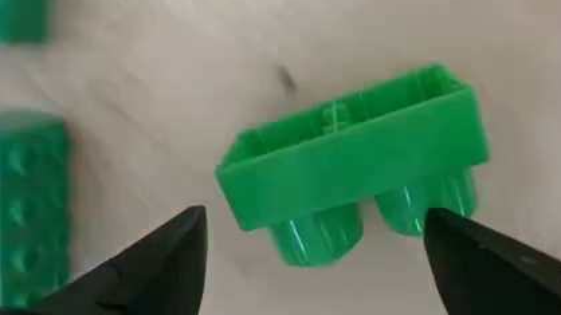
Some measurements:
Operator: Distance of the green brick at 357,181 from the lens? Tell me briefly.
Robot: 106 mm from the camera.
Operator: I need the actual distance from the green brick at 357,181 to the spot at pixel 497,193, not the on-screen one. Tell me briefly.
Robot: Straight line: 61 mm.
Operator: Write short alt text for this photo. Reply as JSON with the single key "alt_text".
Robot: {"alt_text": "Green toy building bricks on a pale surface, with dark gripper fingers at the bottom edge"}
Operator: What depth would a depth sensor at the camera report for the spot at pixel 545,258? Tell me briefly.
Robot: Estimated at 77 mm.
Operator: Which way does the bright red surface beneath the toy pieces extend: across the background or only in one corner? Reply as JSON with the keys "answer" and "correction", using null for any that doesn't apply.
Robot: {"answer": "across the background", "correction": "The surface is pale beige or off-white, not bright red."}
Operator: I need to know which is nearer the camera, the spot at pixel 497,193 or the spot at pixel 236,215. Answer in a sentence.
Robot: The nearer one is the spot at pixel 236,215.
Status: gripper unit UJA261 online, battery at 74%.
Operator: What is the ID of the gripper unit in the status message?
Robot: UJA261
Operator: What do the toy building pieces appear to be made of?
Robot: Shiny plastic
